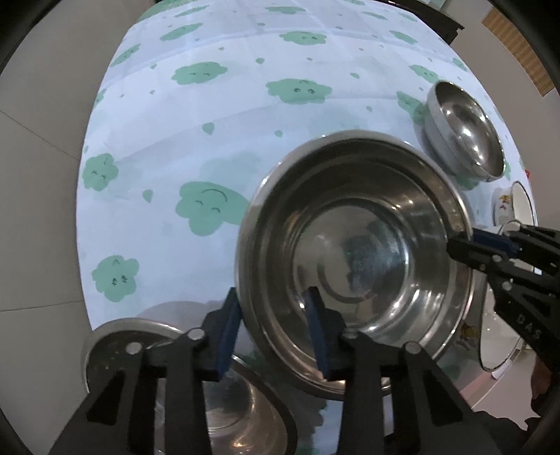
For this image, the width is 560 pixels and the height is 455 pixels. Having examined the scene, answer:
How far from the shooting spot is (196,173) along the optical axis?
0.175 m

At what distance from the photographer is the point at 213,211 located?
17.3 centimetres

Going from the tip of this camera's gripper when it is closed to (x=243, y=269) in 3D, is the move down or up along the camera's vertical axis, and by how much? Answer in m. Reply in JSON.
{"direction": "up", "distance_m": 0.019}

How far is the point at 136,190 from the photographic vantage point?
172mm

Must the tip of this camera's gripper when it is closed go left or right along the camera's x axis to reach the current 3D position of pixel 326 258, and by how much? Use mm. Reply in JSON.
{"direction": "right", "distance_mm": 42}

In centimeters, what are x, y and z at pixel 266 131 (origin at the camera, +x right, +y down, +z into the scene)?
(-0.7, -9.9, 17.9)

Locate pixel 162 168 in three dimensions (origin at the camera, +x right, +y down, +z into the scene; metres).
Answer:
(-0.105, -0.067, 0.174)

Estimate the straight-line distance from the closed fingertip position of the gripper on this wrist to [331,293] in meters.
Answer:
0.057

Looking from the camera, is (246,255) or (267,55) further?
(267,55)

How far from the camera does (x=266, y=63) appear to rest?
189 mm

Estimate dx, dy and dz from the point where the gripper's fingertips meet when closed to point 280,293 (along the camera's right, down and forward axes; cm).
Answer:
(0.5, 0.2, 1.3)

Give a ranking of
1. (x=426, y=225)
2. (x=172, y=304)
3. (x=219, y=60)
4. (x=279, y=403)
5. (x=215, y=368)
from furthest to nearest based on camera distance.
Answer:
(x=219, y=60), (x=172, y=304), (x=426, y=225), (x=279, y=403), (x=215, y=368)

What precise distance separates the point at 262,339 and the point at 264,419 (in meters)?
0.097

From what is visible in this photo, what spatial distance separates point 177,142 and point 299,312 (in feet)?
0.615

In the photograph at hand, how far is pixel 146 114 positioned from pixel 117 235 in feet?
0.453

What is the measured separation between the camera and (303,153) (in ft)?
0.379

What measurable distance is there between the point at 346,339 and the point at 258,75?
0.252m

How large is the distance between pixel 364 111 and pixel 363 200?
10.9 centimetres

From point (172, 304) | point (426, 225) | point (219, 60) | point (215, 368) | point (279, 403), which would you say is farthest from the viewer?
point (219, 60)

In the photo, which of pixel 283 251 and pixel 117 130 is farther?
pixel 117 130

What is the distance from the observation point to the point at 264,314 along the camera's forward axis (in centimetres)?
11.5

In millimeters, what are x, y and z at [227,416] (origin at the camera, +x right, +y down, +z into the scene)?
(-44, 167, 147)

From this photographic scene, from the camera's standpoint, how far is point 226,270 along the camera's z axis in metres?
0.167

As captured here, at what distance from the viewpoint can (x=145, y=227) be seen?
0.169m

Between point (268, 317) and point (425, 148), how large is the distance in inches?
9.40

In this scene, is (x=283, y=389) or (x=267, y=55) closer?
(x=283, y=389)

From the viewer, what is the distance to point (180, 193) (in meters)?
0.173
